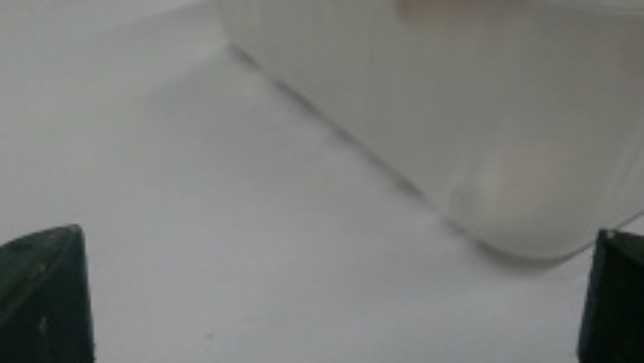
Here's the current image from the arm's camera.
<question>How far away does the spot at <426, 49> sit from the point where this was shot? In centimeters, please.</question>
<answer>Depth: 19.7 cm.</answer>
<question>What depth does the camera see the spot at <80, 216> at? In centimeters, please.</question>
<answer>23.1 cm.</answer>
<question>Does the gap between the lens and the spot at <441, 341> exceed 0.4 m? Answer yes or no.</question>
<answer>No.</answer>
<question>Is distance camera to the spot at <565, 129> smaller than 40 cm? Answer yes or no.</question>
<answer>Yes.</answer>
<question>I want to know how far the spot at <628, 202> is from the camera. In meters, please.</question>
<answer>Maybe 0.207 m.</answer>
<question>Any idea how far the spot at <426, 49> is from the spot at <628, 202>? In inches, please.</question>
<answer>roughly 3.3 in</answer>
